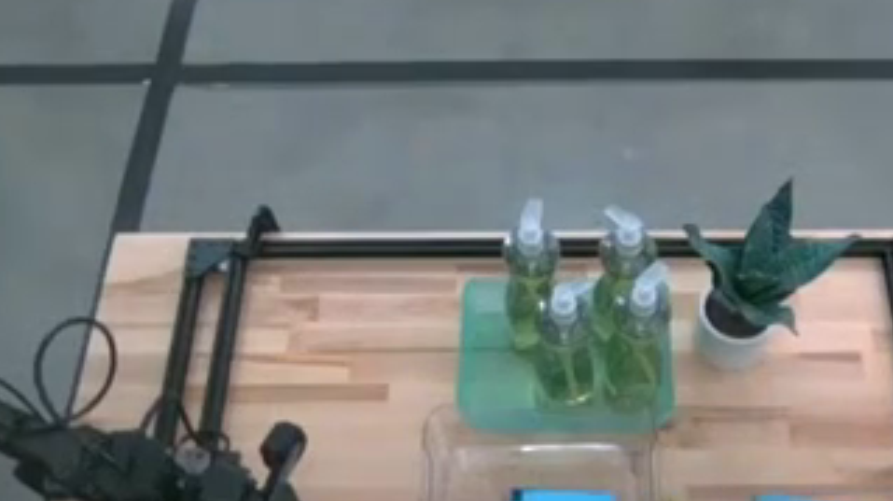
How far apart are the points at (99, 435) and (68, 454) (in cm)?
3.3
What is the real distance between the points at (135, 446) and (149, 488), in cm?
3.9
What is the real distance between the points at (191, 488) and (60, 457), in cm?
13.5
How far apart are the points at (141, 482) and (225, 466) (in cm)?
7.0
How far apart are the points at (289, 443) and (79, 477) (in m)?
0.199
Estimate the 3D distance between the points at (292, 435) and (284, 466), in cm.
3.6
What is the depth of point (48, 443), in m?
0.864
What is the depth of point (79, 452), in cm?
86.0
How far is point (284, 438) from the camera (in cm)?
87.2
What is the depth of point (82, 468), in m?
0.853
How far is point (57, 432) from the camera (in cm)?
86.9
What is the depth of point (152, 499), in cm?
79.9
